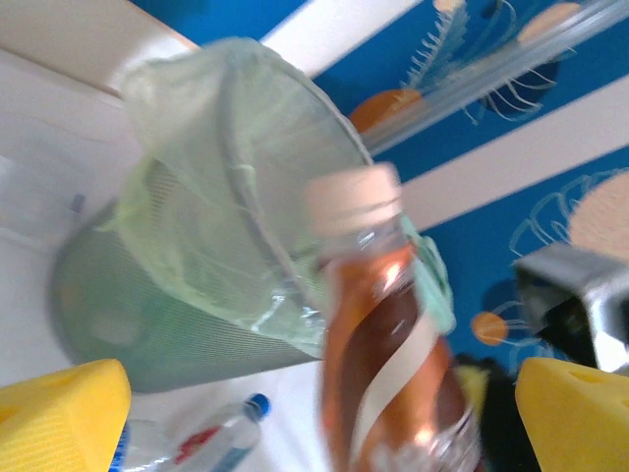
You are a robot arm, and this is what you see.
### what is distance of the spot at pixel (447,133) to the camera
Close to 32.0 in.

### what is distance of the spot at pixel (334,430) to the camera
Close to 5.2 in.

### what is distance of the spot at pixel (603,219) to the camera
Close to 25.8 in.

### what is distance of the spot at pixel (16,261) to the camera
Close to 14.2 in.

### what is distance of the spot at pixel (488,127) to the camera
Close to 30.3 in.

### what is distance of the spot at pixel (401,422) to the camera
Close to 4.8 in.

